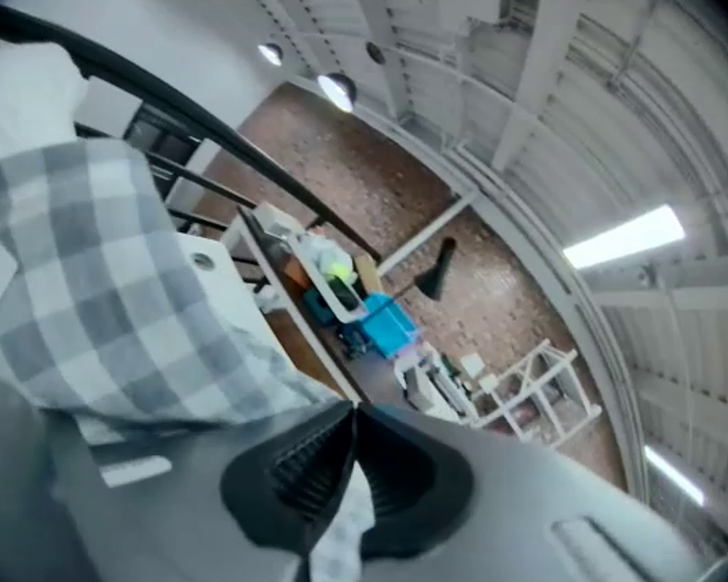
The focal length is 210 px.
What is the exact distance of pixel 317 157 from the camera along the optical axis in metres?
3.36

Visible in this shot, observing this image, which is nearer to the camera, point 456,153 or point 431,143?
point 456,153

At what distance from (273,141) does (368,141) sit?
7.437ft

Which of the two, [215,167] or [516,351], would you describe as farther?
[215,167]

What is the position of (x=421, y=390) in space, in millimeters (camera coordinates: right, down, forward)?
(237, 399, 775)

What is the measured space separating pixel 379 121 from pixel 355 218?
1.82m

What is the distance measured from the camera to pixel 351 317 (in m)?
0.65

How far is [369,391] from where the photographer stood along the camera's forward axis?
0.60 metres

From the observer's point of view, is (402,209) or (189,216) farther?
(402,209)

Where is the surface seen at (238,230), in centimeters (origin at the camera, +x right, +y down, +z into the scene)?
(-55.3, -27.6, 82.3)

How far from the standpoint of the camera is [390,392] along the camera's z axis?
27.80 inches

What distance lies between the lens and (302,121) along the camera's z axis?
11.757ft

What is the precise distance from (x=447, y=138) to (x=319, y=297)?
283.8 centimetres

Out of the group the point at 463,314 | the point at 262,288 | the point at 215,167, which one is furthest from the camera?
the point at 215,167

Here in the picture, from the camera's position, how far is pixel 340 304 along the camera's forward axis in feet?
2.07

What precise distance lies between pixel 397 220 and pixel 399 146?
129.5 cm

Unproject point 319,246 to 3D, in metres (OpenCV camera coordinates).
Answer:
(-0.154, -0.157, 0.718)

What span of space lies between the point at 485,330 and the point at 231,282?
9.051ft

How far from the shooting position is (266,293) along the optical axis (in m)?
1.63

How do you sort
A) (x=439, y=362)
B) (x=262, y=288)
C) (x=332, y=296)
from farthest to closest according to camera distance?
(x=439, y=362)
(x=262, y=288)
(x=332, y=296)

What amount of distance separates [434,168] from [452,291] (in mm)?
1759

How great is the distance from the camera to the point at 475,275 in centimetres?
249.2

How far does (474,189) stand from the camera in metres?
2.42
